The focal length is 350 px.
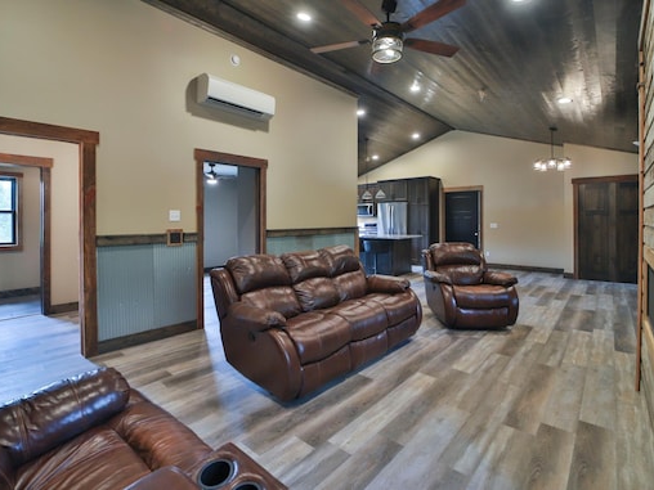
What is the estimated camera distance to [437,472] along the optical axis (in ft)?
6.15

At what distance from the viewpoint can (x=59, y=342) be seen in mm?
3712

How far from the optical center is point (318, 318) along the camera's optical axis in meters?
2.91

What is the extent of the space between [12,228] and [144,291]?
3.87 meters

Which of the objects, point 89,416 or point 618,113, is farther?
point 618,113

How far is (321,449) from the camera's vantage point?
6.67 feet

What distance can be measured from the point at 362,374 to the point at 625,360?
96.9 inches

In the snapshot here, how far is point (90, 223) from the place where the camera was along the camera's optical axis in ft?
10.9

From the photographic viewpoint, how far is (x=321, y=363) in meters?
2.63

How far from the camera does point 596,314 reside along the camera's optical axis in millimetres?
5101

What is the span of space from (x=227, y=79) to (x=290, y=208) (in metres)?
1.94

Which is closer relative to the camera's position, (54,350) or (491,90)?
(54,350)

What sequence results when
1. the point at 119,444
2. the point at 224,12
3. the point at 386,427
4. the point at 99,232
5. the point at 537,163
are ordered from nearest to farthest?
the point at 119,444 < the point at 386,427 < the point at 99,232 < the point at 224,12 < the point at 537,163

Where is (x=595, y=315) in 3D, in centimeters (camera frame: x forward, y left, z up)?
(503, -360, -96)

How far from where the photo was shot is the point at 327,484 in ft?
5.80

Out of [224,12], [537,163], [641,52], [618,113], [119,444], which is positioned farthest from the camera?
[537,163]

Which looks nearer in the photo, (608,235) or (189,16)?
(189,16)

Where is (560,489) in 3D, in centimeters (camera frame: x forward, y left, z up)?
(179, -112, -118)

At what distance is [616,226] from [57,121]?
9.38 meters

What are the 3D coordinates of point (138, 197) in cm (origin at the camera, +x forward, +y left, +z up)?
(369, 204, 51)

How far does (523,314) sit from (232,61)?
5145 mm

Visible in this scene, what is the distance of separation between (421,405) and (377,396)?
1.03 ft

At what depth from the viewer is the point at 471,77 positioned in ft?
16.9
